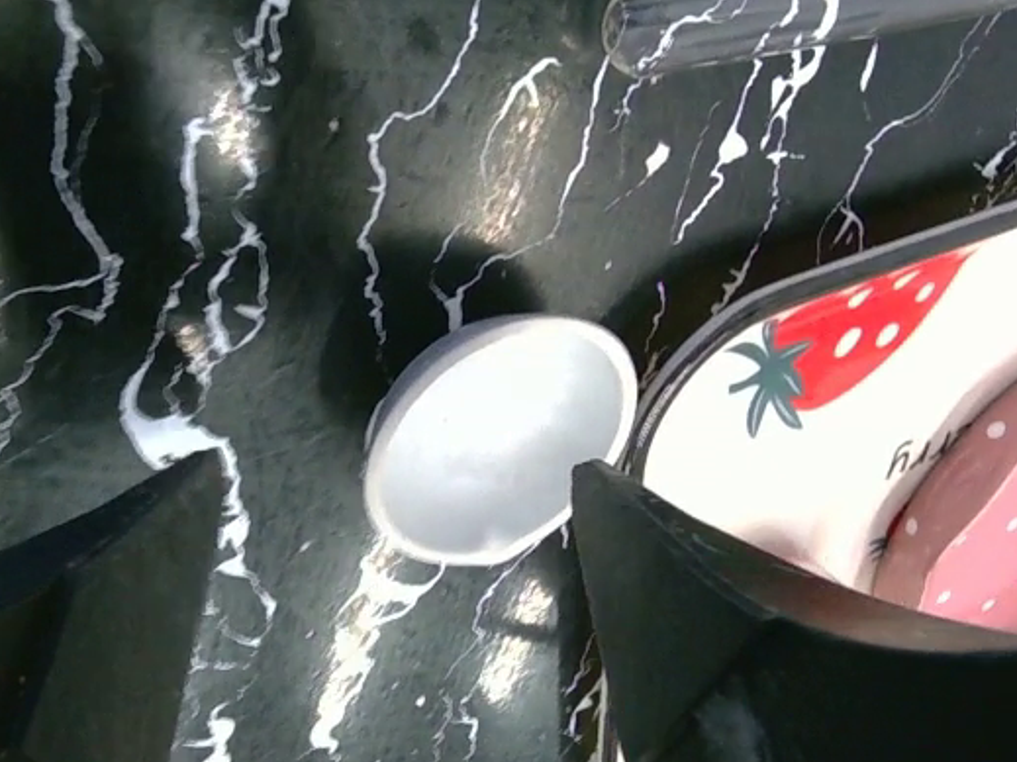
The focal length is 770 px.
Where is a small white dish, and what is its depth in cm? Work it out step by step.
Position in the image: (477, 437)
Edge pixels: (396, 547), (590, 323)
Apparent size = √((590 − 396)² + (547 − 323)²) = 296 px
Real size ≈ 6.4 cm
Depth = focal length × real size / apparent size = 770 × 6.4 / 296 = 16.6 cm
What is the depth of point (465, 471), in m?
0.18
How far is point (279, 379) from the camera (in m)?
0.16
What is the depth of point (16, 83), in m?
0.12
